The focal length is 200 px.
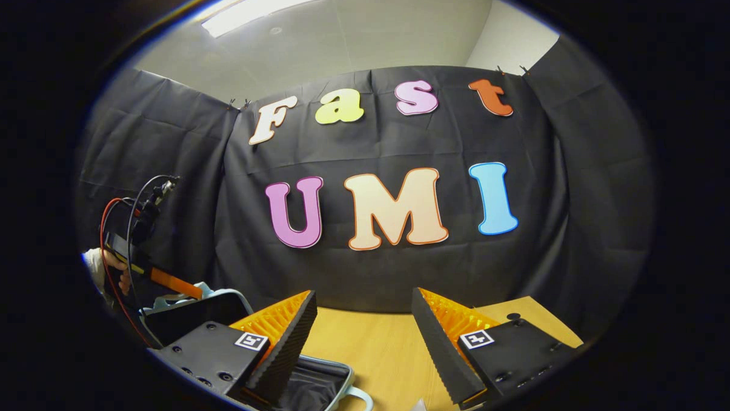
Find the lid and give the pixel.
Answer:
(189, 314)

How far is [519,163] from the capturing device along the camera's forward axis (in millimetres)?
593

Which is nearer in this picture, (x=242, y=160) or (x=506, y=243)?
(x=506, y=243)

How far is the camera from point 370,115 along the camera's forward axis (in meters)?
0.773

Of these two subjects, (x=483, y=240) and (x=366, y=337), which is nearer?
(x=366, y=337)

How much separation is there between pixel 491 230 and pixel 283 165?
924mm

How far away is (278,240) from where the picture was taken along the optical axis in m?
0.768

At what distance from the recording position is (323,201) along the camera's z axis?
2.458 ft

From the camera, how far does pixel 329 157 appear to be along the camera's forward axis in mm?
771

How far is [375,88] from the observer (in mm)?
791

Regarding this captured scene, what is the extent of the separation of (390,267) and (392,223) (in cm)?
19.0

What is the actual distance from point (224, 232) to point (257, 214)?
25.6 centimetres

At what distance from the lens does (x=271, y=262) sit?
2.535 feet

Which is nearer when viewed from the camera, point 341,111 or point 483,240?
point 483,240

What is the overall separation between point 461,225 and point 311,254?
23.58 inches

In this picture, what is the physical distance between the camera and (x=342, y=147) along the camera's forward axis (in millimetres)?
772

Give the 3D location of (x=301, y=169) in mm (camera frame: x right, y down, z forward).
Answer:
(-273, -176, 786)

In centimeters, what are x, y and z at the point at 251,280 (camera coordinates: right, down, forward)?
(-58.5, 43.6, 79.4)
